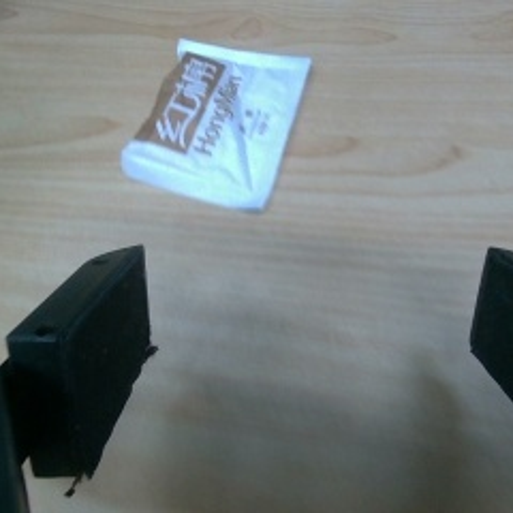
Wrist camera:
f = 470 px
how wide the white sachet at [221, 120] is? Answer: 5 centimeters
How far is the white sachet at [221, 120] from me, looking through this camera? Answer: 15 centimeters
